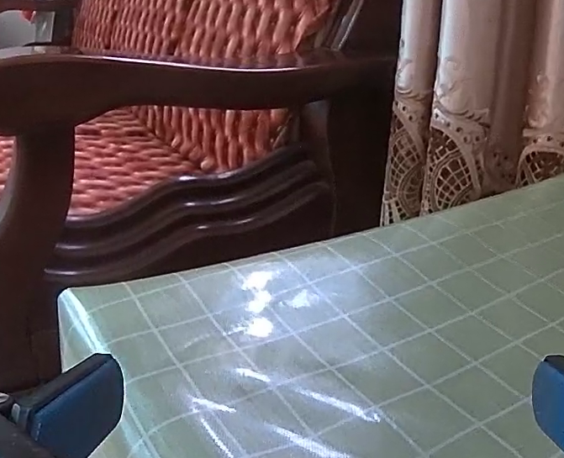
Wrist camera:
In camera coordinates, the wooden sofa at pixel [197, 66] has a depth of sixty centimetres.
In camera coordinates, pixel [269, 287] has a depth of thirty-seven centimetres.
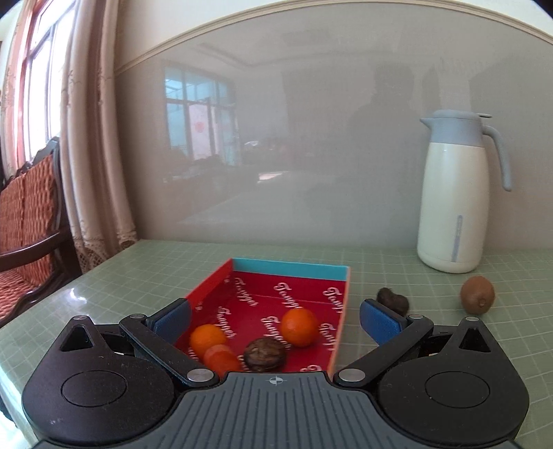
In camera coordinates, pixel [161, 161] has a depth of sixty centimetres.
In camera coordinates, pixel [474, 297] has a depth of twenty-four centimetres.
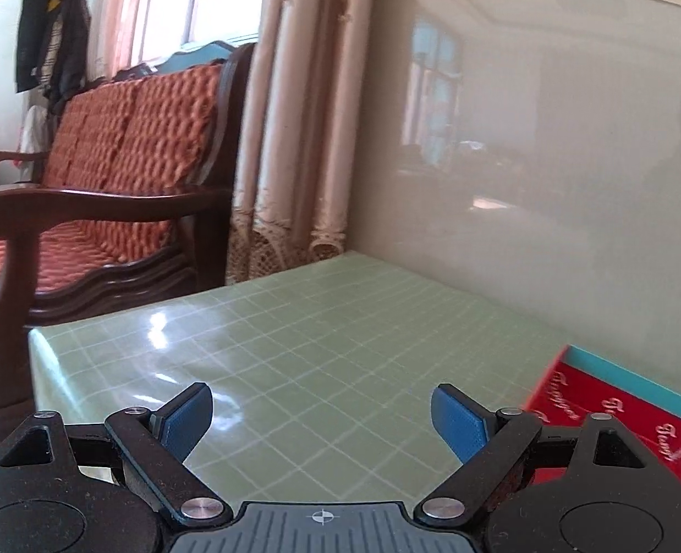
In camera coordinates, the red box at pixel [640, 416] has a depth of thirty centimetres.
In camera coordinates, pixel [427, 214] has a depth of sixty-seven centimetres.
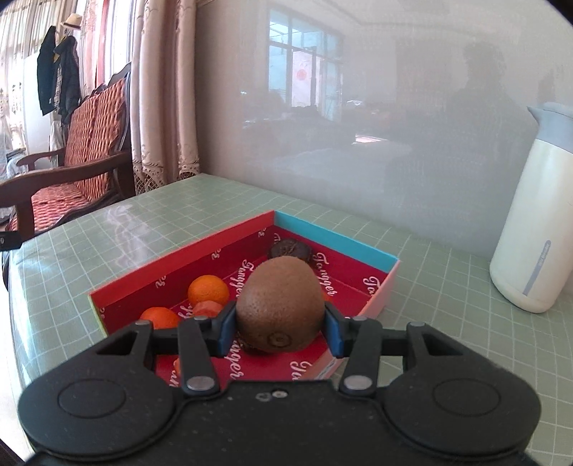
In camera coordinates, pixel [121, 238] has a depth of thirty-six centimetres.
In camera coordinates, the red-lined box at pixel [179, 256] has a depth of twenty-four centimetres.
